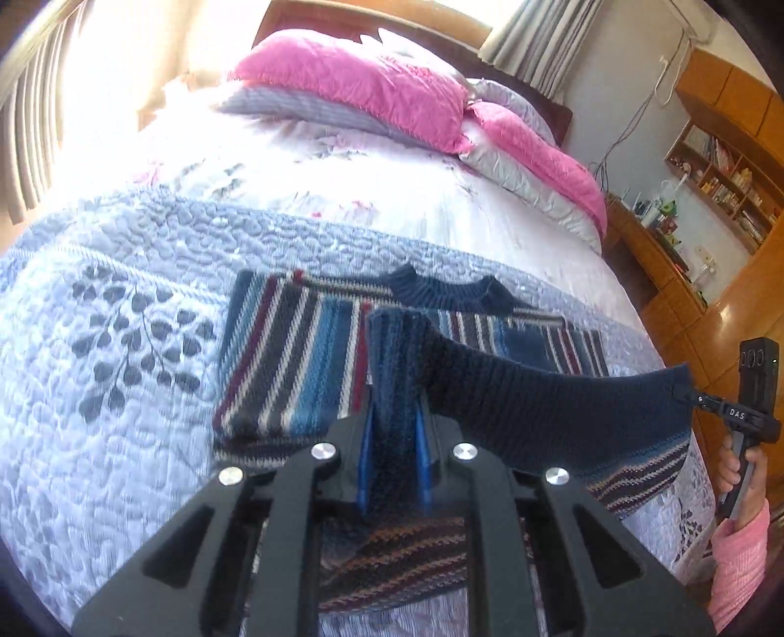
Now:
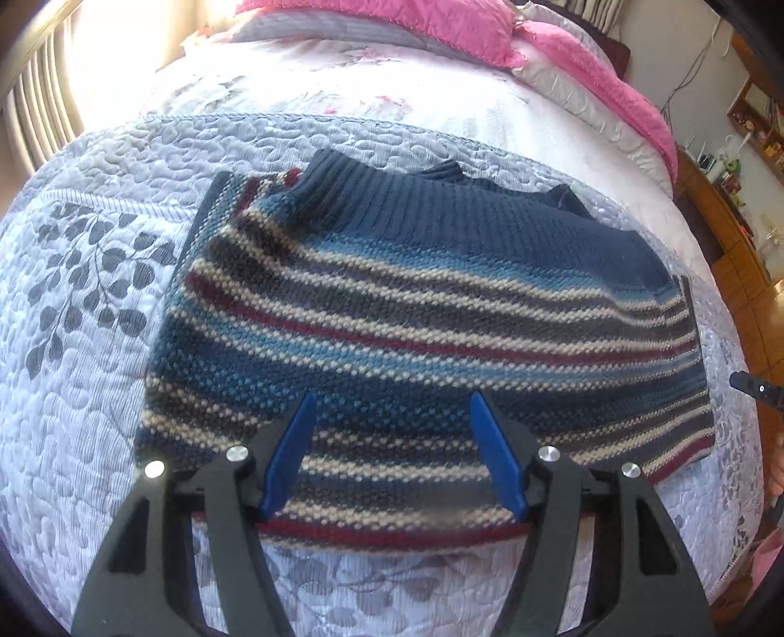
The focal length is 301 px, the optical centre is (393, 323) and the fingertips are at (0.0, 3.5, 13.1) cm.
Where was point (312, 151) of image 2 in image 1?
[308, 252]
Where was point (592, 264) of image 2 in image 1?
[512, 343]
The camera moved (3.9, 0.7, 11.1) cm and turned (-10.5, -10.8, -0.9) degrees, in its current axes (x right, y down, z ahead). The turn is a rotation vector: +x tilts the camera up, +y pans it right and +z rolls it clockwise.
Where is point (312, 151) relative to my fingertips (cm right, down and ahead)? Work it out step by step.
Match in image 1: (308, 252)
Lens distortion: too large to triangulate
Depth ≈ 24.7 cm
Right of the camera ≈ -7.7 cm
Down from the camera ≈ -16.5 cm
Offset = (right, down, depth) - fingertips = (-7.7, -16.5, 24.7) - (0.0, 3.5, 13.1) = (-7.7, -20.0, 11.6) cm
Between the fingers? no
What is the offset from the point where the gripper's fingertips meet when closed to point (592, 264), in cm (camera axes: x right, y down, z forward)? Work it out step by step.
Match in image 1: (512, 343)
Lens distortion: too large to triangulate
Depth ≈ 22.0 cm
Right of the camera ≈ 17.6 cm
Down from the camera ≈ -5.2 cm
Offset = (right, down, depth) - fingertips = (17.6, -5.2, 22.0) - (0.0, 3.5, 13.1) = (17.6, -8.7, 8.9) cm
Between the fingers? no
